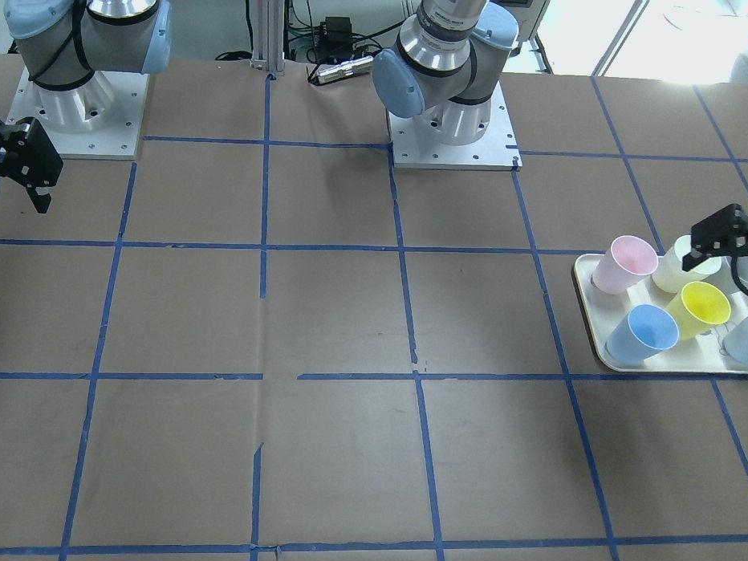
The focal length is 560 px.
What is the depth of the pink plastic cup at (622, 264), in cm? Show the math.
Actual size ≈ 6.4 cm
Edges: (611, 247), (632, 281)
Size in the image = √((632 − 611)² + (281 − 247)²) = 40 px
Distance from the camera = focal length × actual size ÷ size in the image = 560 × 6.4 ÷ 40 = 89.6 cm
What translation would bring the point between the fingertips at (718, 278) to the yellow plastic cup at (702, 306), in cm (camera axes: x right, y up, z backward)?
13.5, -4.0, -21.8
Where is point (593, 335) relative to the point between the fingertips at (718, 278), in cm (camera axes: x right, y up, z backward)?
-3.2, -8.6, -23.3
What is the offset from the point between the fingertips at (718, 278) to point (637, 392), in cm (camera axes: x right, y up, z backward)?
1.6, -17.2, -19.2
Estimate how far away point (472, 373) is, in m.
0.871
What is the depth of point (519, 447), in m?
0.818
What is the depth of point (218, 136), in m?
1.095
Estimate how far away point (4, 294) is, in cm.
90.1
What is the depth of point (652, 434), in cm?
83.6
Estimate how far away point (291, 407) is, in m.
0.831
